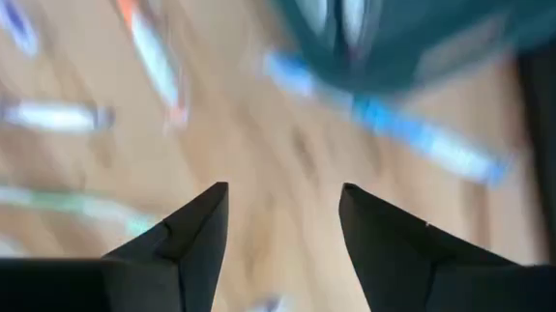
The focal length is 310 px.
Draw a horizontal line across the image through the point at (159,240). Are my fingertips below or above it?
above
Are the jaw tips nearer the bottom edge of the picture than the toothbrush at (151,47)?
yes
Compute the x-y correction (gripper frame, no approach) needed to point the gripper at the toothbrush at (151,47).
left 79 mm, up 42 mm
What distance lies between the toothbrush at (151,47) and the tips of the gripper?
147 mm
